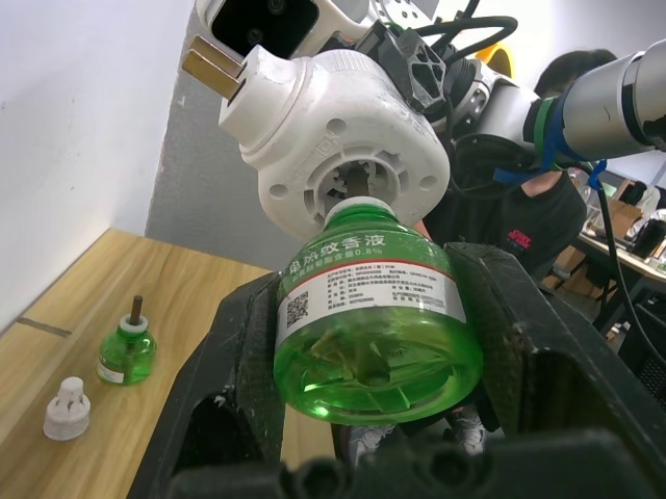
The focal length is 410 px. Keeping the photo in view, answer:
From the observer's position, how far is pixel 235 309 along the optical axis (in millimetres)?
78

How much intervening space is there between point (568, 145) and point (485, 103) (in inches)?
2.61

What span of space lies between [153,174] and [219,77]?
25.97 inches

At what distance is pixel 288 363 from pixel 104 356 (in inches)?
11.79

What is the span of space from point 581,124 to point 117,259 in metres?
0.462

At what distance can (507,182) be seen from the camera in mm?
327

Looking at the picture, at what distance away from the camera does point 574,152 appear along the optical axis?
0.932ft

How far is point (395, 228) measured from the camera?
0.086 m

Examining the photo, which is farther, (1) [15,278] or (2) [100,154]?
(2) [100,154]

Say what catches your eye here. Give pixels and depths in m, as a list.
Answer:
- bottle [369,301]: 0.072 m
- small white cap [68,408]: 0.256 m
- heater [343,135]: 0.115 m

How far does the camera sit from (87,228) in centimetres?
47.5

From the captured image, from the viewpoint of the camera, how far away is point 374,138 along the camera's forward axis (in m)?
0.118

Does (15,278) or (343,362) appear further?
(15,278)

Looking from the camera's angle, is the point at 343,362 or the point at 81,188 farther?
the point at 81,188

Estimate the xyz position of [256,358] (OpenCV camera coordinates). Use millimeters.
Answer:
(-14, 19, 72)

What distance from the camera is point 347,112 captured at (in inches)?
4.40

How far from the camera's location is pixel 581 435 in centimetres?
5.8

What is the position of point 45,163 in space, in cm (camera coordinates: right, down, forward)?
(-23.9, -7.1, 32.9)
